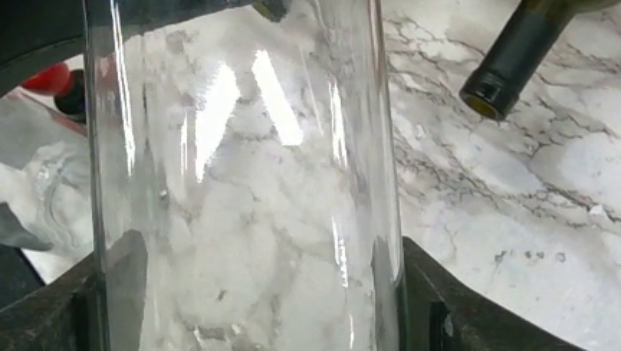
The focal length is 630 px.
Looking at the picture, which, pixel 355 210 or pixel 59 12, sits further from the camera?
pixel 59 12

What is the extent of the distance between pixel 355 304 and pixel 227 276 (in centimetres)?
2.2

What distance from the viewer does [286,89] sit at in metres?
0.108

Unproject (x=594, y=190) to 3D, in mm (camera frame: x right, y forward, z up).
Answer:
(178, 396, -9)

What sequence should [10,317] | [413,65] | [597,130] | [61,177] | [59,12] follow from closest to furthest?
[10,317] < [59,12] < [597,130] < [413,65] < [61,177]

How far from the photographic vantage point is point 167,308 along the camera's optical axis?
0.103 meters

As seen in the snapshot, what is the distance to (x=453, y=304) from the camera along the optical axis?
9.8 cm

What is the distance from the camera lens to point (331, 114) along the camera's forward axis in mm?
110

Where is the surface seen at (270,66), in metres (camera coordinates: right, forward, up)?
(-0.007, 0.108, 0.019)

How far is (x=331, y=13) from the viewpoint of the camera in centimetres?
11.3

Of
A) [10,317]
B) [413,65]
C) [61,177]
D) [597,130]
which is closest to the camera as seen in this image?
[10,317]

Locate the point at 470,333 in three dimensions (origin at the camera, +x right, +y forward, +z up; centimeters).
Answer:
(2.2, 8.6, -2.2)

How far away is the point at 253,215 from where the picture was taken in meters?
0.104

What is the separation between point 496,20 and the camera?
0.439 meters

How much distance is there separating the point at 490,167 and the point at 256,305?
338 mm

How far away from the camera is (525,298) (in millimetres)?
390

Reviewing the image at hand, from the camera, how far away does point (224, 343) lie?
102 mm

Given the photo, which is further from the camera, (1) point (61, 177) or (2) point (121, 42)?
(1) point (61, 177)

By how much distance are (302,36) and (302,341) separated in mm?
52

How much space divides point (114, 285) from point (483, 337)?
62 mm

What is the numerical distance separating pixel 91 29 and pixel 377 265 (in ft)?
0.225

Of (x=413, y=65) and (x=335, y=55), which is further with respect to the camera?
(x=413, y=65)

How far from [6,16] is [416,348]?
5.03 inches
